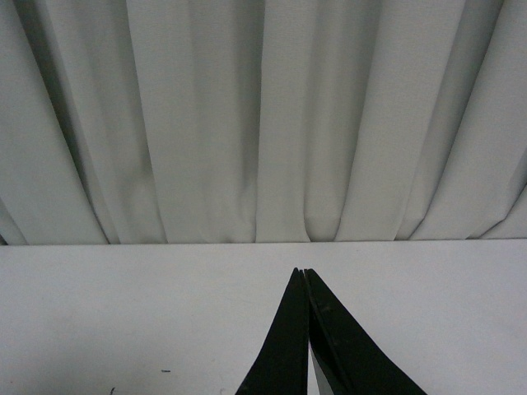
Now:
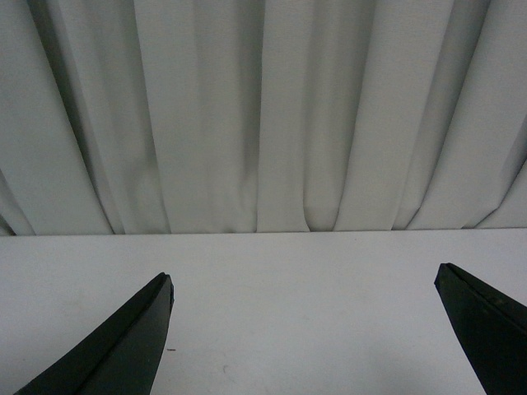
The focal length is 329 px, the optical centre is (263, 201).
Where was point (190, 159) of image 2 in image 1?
[187, 168]
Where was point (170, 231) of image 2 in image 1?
[166, 241]
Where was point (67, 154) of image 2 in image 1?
[58, 163]
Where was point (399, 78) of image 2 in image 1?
[405, 86]
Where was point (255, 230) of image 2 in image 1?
[254, 241]
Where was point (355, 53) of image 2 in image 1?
[359, 60]
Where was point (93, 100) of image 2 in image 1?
[85, 108]
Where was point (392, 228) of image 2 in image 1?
[395, 238]
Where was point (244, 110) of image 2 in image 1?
[243, 119]
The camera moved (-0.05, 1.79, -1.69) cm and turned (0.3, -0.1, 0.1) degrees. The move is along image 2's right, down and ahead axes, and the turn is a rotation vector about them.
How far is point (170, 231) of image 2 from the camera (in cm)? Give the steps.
Same point in image 1: (166, 241)
Lens distortion: small
Corrected for the turn = (166, 241) rotated by (-0.3, 0.1, -0.1) degrees = (167, 243)
Parallax in y = 243 − 231 = 12 px
Pixels from centre = 243 − 201 = 42 px
Depth = (focal length × move down − pixels from centre × move ahead) ÷ parallax = (329 × 1.79 − 42 × (-1.69)) ÷ 12 = (588.91 − (-70.98)) ÷ 12 = 659.89 ÷ 12 = 55.0 cm
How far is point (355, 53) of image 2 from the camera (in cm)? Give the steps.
Same point in image 1: (359, 60)
Lens distortion: small
Corrected for the turn = (359, 60) rotated by (-0.3, 0.1, -0.1) degrees = (359, 62)
Parallax in y = 62 − 53 = 9 px, too small to triangulate
Depth by eye ≈ 39.2 cm
